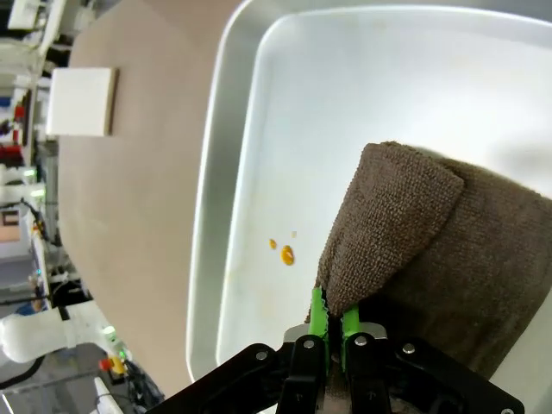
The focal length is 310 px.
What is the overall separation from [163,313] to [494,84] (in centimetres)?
37.3

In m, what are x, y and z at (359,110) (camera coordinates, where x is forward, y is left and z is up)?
(0.166, -0.050, 0.059)

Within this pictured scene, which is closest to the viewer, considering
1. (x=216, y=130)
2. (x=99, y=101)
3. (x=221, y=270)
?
(x=216, y=130)

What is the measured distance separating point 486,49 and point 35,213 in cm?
254.4

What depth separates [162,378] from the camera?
1.244 feet

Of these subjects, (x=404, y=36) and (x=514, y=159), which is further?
(x=404, y=36)

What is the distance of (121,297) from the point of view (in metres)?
0.442

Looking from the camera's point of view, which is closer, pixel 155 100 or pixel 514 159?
pixel 514 159

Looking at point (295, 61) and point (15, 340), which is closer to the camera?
point (295, 61)

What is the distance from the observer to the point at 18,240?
2.292 meters

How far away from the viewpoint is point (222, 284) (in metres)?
0.257

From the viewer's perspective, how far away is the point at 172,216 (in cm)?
30.6

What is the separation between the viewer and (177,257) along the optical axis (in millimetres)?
306

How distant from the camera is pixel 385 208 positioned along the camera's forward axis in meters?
0.118

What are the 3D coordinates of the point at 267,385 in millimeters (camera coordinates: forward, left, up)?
(92, 1, -55)

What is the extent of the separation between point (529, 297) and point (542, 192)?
0.048 metres

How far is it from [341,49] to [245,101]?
0.083 meters

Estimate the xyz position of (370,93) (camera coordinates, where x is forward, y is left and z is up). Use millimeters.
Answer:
(161, -55, 68)

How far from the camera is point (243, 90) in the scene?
8.60 inches

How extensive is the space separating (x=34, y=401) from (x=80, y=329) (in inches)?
127.52

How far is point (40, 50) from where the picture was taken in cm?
129.3

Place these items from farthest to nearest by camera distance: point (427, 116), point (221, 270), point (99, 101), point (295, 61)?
point (99, 101), point (221, 270), point (295, 61), point (427, 116)

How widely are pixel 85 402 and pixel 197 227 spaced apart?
3751mm
